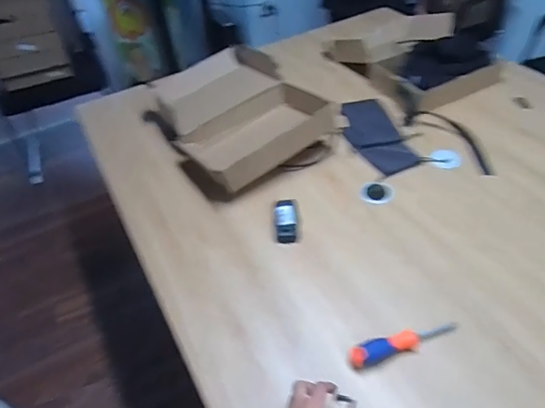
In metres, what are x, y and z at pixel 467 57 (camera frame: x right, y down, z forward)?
(0.546, -0.411, 1.183)

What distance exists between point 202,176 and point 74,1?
2.006 meters

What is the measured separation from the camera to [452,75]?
3.886 feet

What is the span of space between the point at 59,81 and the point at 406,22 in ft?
5.962

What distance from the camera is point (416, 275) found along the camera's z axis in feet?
2.440

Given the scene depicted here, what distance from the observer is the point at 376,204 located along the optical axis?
0.891m

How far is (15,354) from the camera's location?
158.9 cm

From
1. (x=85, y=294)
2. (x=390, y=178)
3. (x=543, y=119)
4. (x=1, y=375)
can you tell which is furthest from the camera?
(x=85, y=294)

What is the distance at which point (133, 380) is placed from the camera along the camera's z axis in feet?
4.868

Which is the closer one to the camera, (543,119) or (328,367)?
(328,367)

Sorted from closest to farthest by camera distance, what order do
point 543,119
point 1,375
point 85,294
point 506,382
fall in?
point 506,382 → point 543,119 → point 1,375 → point 85,294

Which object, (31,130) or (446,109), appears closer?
(446,109)

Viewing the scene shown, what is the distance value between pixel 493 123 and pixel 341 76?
0.475 m

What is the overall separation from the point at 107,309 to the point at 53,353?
0.814 feet

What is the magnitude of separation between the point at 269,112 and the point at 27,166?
6.043 feet

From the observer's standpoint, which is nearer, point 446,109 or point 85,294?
point 446,109

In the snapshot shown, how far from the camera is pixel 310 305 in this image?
0.743 m

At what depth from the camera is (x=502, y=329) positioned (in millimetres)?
670

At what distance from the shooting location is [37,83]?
2153mm

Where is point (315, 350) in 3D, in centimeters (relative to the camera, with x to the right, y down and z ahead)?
(7.0, 23.8, 68.7)

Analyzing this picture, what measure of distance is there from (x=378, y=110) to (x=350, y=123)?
103 millimetres

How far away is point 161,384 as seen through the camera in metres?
1.454

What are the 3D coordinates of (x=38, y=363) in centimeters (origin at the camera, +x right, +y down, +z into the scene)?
(-84.2, 57.5, 152.2)
